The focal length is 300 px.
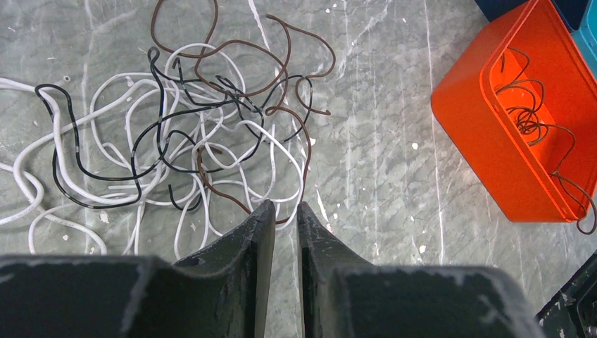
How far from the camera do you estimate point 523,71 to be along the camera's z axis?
1.262ft

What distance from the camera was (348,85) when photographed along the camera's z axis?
26.2 cm

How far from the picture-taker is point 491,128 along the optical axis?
0.896 ft

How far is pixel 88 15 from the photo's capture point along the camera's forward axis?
18.1 centimetres

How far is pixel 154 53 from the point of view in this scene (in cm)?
19.4

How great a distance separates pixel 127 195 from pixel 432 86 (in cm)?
29.2

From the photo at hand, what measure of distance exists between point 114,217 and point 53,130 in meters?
0.06

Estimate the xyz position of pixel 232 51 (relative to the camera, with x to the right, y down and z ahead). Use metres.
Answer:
(-0.047, -0.087, 0.219)

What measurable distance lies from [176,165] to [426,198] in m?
0.22

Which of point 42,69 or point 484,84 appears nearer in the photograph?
point 42,69

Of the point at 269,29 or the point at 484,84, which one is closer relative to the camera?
the point at 269,29

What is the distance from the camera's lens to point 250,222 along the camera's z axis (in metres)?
0.11

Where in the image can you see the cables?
(190, 127)

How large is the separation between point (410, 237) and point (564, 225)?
0.884 feet

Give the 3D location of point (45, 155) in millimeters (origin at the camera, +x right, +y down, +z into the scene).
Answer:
(-136, -8, 162)

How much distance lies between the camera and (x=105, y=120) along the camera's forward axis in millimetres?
177

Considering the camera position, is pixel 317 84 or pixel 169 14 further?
pixel 317 84

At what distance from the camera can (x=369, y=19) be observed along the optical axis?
0.28 metres
